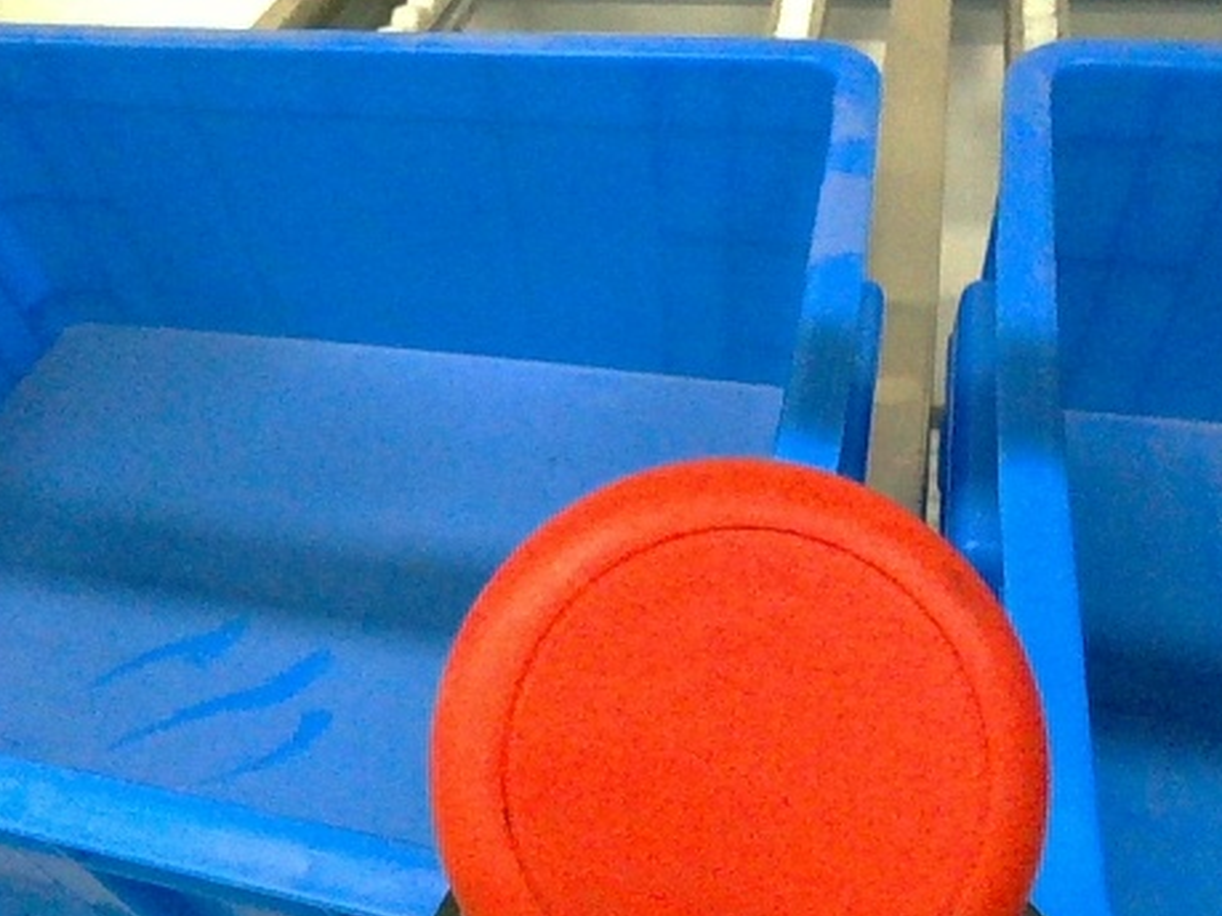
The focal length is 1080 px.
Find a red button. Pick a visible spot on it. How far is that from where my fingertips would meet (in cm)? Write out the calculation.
Where the fingertips would meet: pixel (694, 781), depth ≈ 10.0 cm
Red button: pixel (741, 776), depth ≈ 5.9 cm
Ahead = object depth - fingertip depth = 5.9 - 10.0 = -4.1 cm
Right of the fingertips ≈ -0.1 cm
Down from the fingertips ≈ -0.9 cm
Distance = √(ahead² + right² + down²) = √((-4.1)² + (-0.1)² + (-0.9)²) = 4.2 cm
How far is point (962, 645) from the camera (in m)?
0.060
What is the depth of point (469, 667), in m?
0.062
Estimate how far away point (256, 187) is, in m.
0.467
